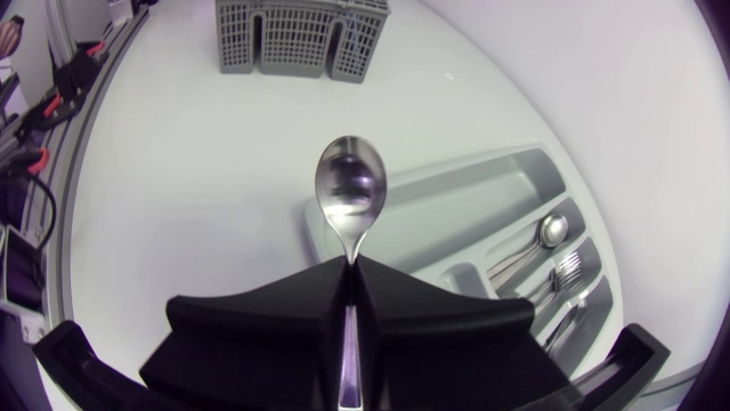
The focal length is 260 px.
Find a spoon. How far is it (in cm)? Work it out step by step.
Location: (350, 187)
Endpoints: (351, 136), (351, 264)
Apparent size = 264 − 136 = 128 px
True size ≈ 4.8 cm
Distance from the camera = focal length × true size ÷ apparent size = 260 × 4.8 ÷ 128 = 9.8 cm
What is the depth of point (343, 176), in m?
0.09
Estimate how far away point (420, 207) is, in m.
0.27
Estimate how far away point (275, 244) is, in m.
0.21
